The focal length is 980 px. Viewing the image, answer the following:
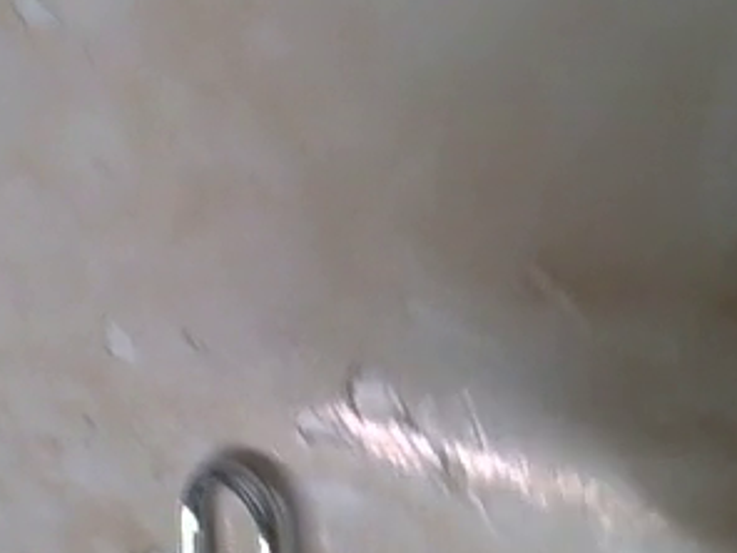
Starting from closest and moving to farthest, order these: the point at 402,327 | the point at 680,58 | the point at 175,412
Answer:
the point at 680,58, the point at 402,327, the point at 175,412

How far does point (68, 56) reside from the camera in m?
0.149

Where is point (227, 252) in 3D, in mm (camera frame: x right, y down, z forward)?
(-20, -3, 138)

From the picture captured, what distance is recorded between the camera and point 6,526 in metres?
0.179

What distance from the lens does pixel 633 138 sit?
10.6cm

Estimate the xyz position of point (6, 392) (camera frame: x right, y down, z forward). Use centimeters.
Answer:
(-6.6, 2.1, 17.2)

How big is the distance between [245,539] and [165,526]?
17 millimetres

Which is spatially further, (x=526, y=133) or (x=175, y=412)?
(x=175, y=412)

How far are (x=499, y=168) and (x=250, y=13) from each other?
4.0 cm

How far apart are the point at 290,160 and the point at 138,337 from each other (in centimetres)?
4.2

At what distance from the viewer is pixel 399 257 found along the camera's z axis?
0.124 metres

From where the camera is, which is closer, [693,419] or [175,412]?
[693,419]

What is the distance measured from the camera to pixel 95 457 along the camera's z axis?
6.35 inches

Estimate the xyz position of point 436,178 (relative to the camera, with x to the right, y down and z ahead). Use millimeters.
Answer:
(8, -12, 119)

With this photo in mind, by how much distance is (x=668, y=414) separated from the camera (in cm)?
10.9

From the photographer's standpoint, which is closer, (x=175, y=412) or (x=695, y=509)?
(x=695, y=509)

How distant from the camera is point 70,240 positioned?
155mm

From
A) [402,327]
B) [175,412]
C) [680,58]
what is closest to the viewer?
[680,58]

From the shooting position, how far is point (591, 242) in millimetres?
111

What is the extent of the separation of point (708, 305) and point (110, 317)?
0.090 meters

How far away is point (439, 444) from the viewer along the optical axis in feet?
0.411

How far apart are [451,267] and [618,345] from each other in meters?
0.021
